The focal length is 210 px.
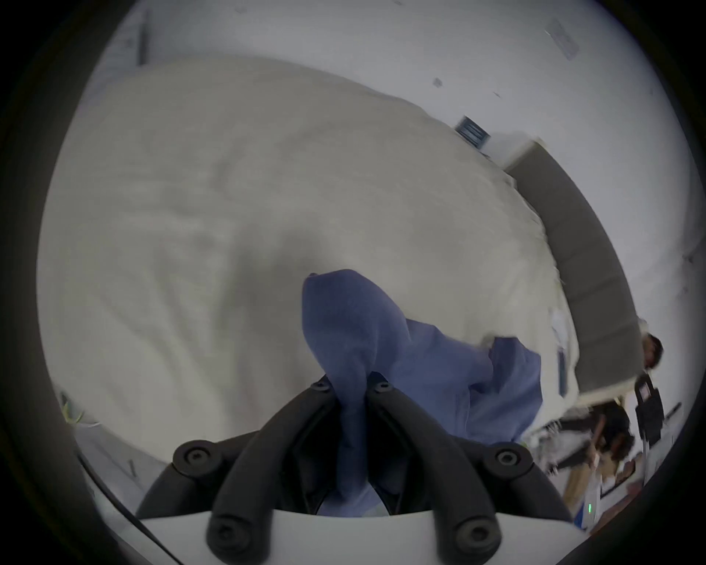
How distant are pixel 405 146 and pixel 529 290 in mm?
464

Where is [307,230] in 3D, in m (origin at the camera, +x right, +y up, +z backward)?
(-0.052, 0.059, -0.227)

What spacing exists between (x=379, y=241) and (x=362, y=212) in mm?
46

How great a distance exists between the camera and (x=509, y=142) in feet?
2.50

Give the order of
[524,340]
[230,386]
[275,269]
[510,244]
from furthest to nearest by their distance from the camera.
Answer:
[510,244]
[524,340]
[275,269]
[230,386]

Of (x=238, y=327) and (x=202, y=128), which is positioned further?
(x=202, y=128)

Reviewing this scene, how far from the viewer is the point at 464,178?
0.48 m

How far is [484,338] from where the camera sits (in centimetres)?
28.2

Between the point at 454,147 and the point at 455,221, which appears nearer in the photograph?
the point at 455,221

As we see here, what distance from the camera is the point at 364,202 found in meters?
0.28

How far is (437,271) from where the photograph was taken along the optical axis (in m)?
0.29

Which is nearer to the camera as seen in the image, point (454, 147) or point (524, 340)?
point (524, 340)

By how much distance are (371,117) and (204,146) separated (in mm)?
409

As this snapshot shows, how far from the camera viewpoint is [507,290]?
1.169ft

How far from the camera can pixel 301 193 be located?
0.24 meters

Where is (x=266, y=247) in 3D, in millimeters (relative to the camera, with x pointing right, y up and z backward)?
(-90, 37, -199)

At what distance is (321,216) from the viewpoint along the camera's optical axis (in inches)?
9.49

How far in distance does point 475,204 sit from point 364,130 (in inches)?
12.50

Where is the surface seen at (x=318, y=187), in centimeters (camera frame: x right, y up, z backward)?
(-4.7, 12.7, -25.6)

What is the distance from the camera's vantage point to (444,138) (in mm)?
599

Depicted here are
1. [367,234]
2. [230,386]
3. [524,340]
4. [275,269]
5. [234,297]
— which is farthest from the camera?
[524,340]

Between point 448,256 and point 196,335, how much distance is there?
34.5cm

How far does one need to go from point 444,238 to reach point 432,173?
0.19m
